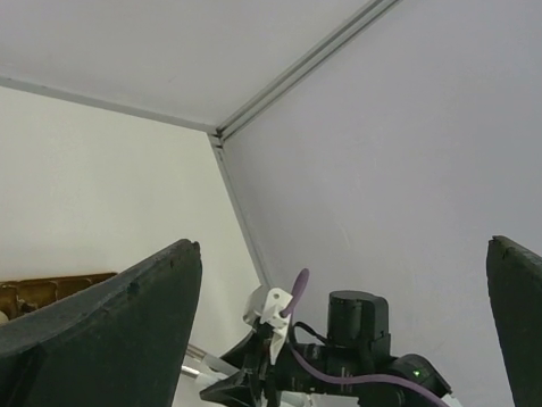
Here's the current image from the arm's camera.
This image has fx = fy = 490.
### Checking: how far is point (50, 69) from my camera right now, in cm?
approx. 83.5 cm

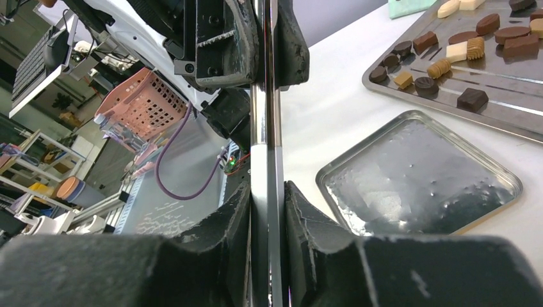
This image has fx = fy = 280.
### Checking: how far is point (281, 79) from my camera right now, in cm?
approx. 12.7 cm

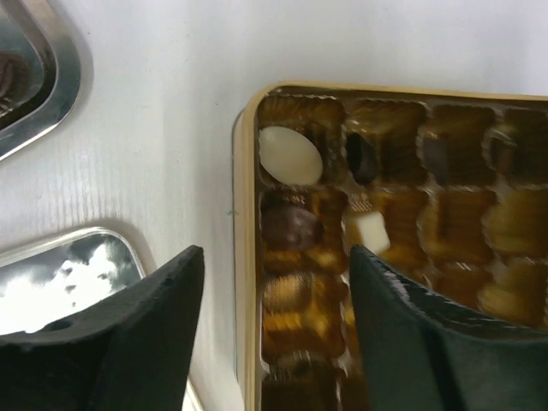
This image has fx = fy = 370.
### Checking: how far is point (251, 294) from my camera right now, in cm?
approx. 16.9 cm

